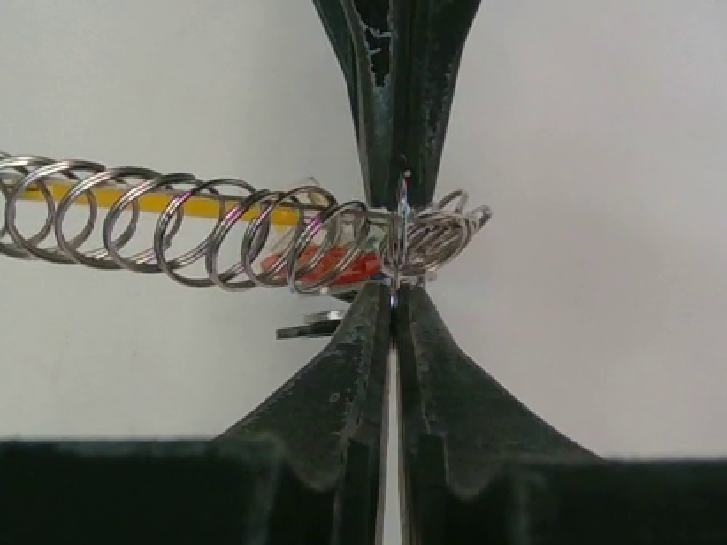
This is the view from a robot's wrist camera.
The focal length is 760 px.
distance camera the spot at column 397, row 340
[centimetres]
11.5 centimetres.
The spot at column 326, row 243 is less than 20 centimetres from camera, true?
Yep.
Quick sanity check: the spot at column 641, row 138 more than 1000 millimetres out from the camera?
Nope.
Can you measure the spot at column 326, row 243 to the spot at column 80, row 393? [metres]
0.212 metres.
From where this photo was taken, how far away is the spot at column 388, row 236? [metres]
0.152 metres.
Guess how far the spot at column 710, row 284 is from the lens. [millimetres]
549 millimetres.
